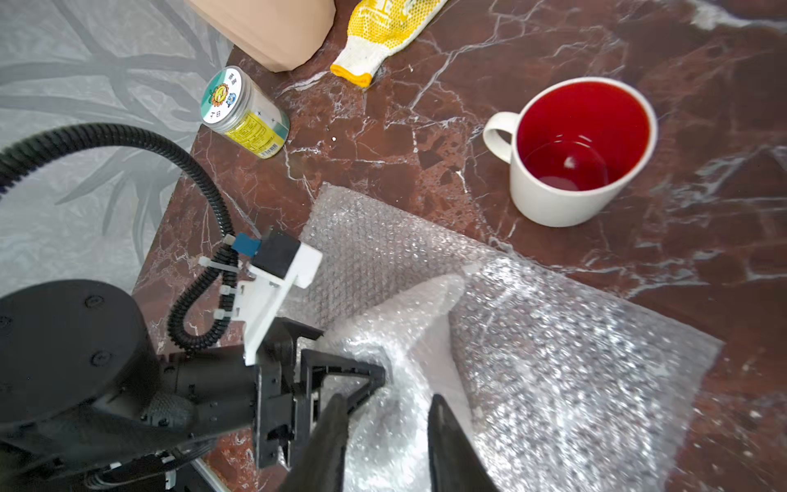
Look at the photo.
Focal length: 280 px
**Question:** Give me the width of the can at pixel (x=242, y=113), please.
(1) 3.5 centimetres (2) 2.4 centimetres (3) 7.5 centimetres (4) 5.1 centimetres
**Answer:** 3

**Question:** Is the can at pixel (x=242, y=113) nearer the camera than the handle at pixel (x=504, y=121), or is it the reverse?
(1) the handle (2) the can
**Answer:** 1

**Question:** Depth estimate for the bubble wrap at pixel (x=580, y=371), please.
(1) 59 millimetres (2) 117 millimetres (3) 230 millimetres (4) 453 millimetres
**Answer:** 3

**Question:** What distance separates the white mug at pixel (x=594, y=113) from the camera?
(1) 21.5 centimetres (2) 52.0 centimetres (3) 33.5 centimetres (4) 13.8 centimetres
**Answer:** 1

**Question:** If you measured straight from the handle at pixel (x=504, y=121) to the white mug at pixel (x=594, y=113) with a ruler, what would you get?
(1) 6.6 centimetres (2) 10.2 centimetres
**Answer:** 1

